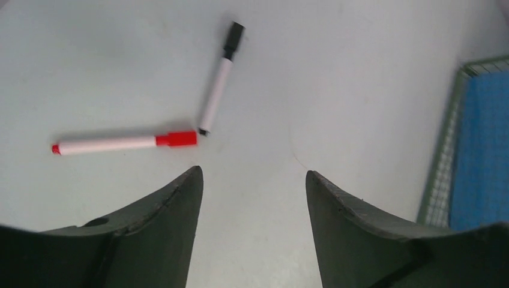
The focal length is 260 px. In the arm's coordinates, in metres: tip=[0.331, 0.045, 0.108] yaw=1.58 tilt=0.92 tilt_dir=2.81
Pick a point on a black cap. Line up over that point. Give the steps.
Black cap: at (232, 43)
Going straight down, the gripper lands at: (212, 161)
Gap right in the picture ~ 0.015 m
Gap up in the picture ~ 0.105 m
Picture right, in the arm's axes = (cos(yaw), sin(yaw)) = (cos(1.58), sin(1.58)) = (-0.009, 1.000)
Picture up, in the arm's axes = (-sin(yaw), cos(yaw)) = (-1.000, -0.009)
Move = gap right * picture right + gap up * picture up = 0.015 * (-0.009, 1.000) + 0.105 * (-1.000, -0.009) = (-0.105, 0.014) m
Goal = tip + move = (0.331, 0.045) + (-0.105, 0.014) = (0.226, 0.059) m
Distance to move = sqrt((-0.105)**2 + 0.014**2) = 0.106 m
Lined up before moving (within 0.02 m)? 0.106 >= 0.02, so no
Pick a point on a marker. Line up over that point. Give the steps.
Marker: at (237, 28)
Going straight down, the gripper lands at: (212, 161)
Gap right in the picture ~ 0.019 m
Gap up in the picture ~ 0.119 m
Picture right, in the arm's axes = (cos(yaw), sin(yaw)) = (cos(1.58), sin(1.58)) = (-0.009, 1.000)
Picture up, in the arm's axes = (-sin(yaw), cos(yaw)) = (-1.000, -0.009)
Move = gap right * picture right + gap up * picture up = 0.019 * (-0.009, 1.000) + 0.119 * (-1.000, -0.009) = (-0.119, 0.018) m
Goal = tip + move = (0.331, 0.045) + (-0.119, 0.018) = (0.212, 0.063) m
Distance to move = sqrt((-0.119)**2 + 0.018**2) = 0.120 m
Lined up before moving (within 0.02 m)? 0.120 >= 0.02, so no
